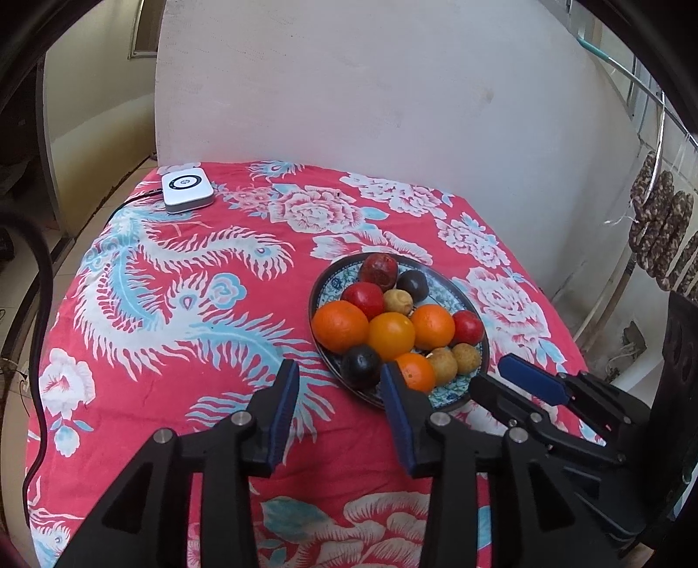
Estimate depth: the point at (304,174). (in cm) 35.6 cm
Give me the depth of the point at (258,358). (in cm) 16.3 cm
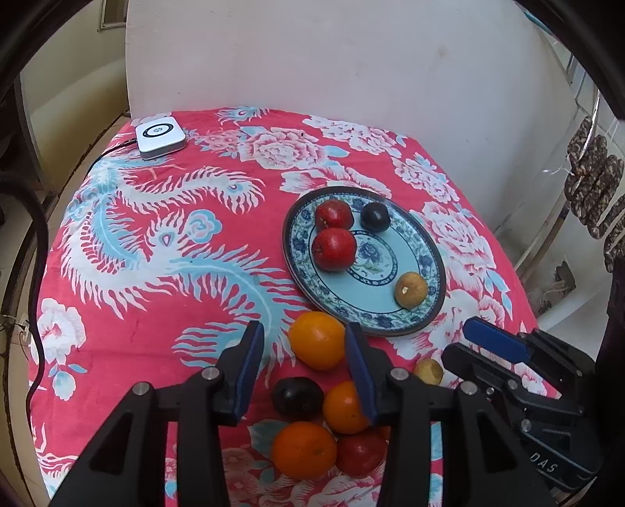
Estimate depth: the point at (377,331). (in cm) 14.6 cm
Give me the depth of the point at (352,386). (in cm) 11.1 cm
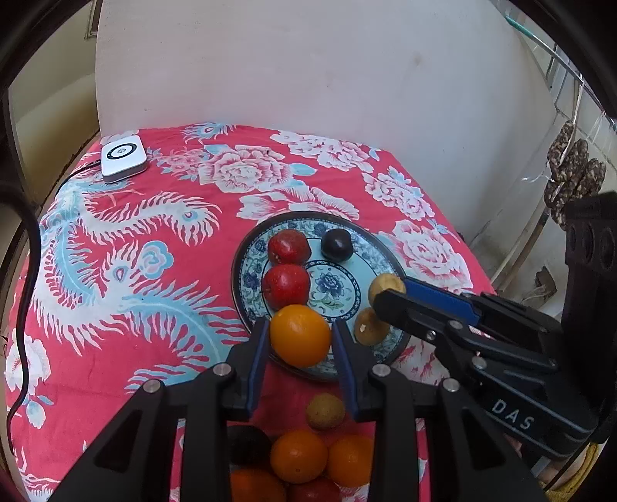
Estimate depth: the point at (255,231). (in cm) 18.3 cm
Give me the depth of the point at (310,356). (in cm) 11.0 cm
